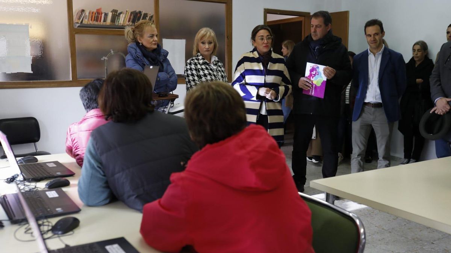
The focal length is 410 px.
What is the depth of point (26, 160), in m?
2.457
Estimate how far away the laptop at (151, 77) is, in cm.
317.4
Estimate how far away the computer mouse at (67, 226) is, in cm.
140.2
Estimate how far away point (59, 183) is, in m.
1.915
